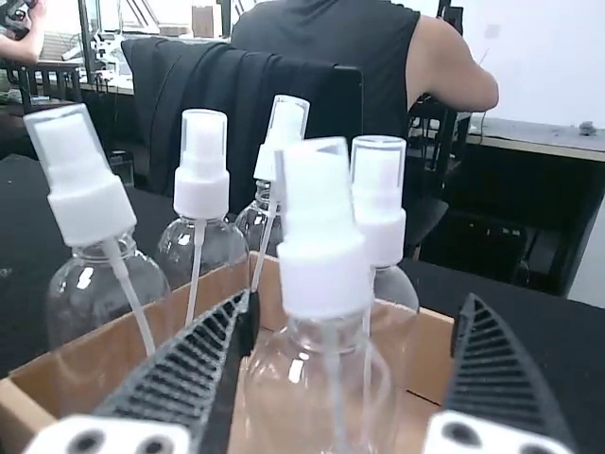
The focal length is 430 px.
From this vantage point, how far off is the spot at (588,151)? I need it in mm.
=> The spot at (588,151) is at a depth of 1284mm.
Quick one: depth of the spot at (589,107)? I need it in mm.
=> The estimated depth of the spot at (589,107) from the camera is 1500mm.
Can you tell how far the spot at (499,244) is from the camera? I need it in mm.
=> The spot at (499,244) appears at a camera distance of 1633mm.
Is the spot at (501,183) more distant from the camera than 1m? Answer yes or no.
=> yes
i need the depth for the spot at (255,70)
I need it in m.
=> From where the picture was taken, the spot at (255,70) is about 0.54m away.
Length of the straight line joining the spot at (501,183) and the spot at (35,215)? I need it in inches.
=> The direct distance between the spot at (501,183) and the spot at (35,215) works out to 61in.
